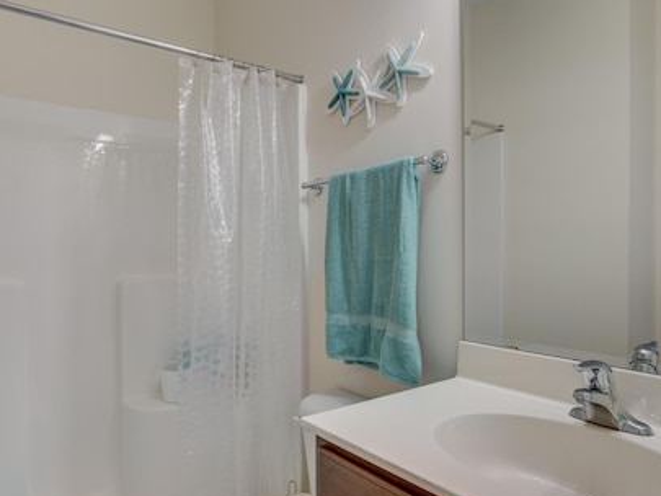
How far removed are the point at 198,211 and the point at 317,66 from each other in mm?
736

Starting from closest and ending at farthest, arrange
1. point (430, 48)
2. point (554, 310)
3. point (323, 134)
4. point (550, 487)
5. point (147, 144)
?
point (550, 487) < point (554, 310) < point (430, 48) < point (323, 134) < point (147, 144)

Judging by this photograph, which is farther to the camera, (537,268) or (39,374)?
(39,374)

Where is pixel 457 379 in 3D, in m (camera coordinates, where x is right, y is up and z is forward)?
(0.34, -0.36, 1.27)

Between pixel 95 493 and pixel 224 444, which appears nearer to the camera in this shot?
pixel 224 444

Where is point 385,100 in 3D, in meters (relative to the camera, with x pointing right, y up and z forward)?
(0.17, 0.46, 1.50)

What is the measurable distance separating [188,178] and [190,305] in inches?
16.7

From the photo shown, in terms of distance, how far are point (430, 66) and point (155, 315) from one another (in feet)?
5.25

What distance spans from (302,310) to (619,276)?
107 cm

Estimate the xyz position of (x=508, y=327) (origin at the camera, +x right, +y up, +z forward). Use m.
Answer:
(0.46, -0.21, 1.23)

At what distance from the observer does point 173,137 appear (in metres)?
2.26

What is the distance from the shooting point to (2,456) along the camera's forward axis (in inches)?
71.0

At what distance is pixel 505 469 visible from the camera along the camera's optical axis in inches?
38.5

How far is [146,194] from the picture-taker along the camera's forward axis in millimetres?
2186

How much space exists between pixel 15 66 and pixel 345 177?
1.57m

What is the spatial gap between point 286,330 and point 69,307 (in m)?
1.03

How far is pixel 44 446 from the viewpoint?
191 centimetres

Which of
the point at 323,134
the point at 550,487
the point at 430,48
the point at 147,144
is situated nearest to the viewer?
the point at 550,487

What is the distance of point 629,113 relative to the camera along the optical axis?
1037mm

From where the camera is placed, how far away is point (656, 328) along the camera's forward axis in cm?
98

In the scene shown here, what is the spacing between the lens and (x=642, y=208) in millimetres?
1009

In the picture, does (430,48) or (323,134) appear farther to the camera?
(323,134)

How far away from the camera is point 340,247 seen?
155 cm
